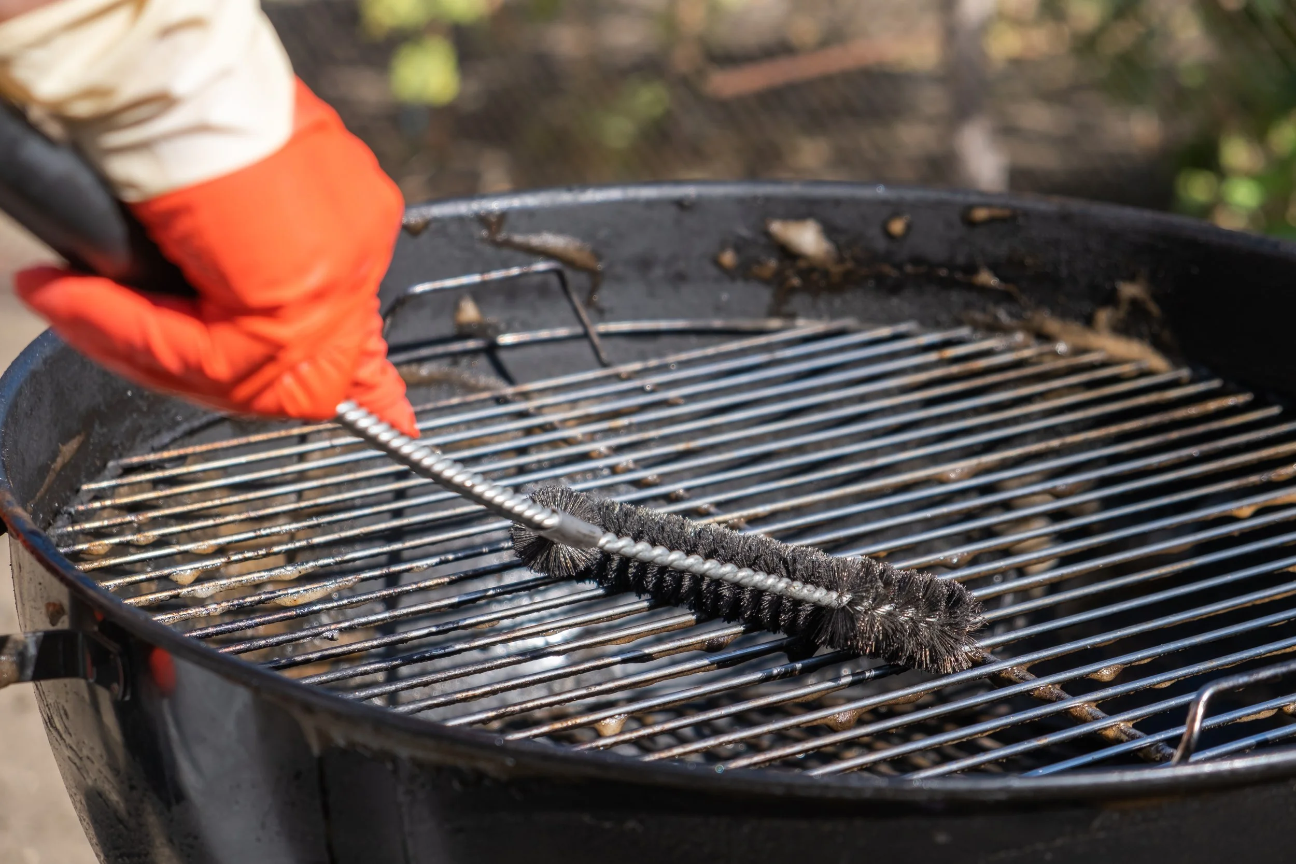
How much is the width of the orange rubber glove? About 101 millimeters
